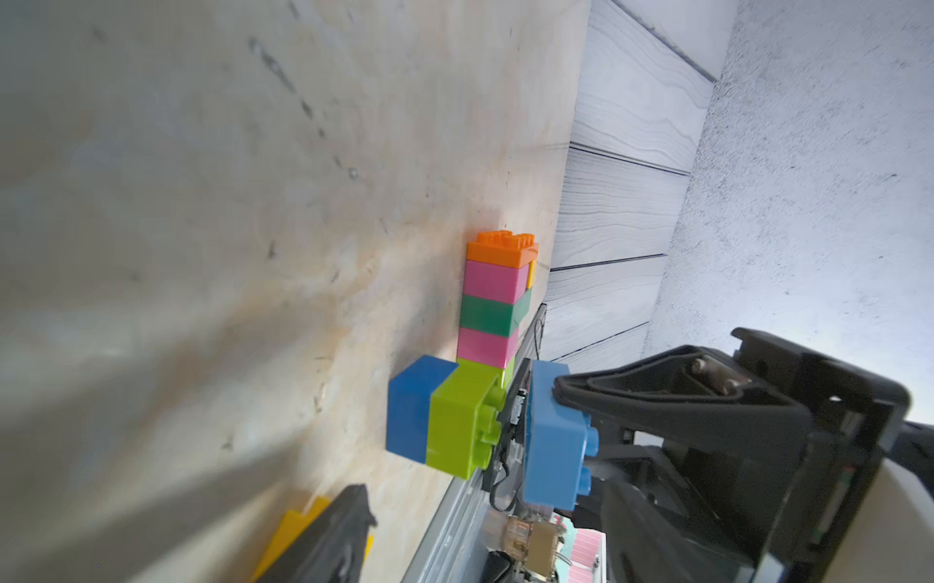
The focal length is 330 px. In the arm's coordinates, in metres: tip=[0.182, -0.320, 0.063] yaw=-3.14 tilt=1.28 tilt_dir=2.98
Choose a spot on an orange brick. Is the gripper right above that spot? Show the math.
Orange brick: at (507, 249)
Spot straight below the gripper: (340, 447)
Error right in the picture ≈ 0.112 m
Error up in the picture ≈ 0.017 m
Picture right, in the arm's axes = (cos(yaw), sin(yaw)) = (cos(-3.14), sin(-3.14)) = (-1.000, -0.002)
Picture up, in the arm's axes = (-sin(yaw), cos(yaw)) = (0.002, -1.000)
Move = error right · picture right + error up · picture up = 0.112 · (-1.000, -0.002) + 0.017 · (0.002, -1.000) = (-0.112, -0.017) m
Target = tip + move = (0.182, -0.320) + (-0.112, -0.017) = (0.070, -0.337) m
Length of the move = √((-0.112)² + (-0.017)²) = 0.113 m
Lined up (within 0.02 m)? 0.113 ≥ 0.02, so no
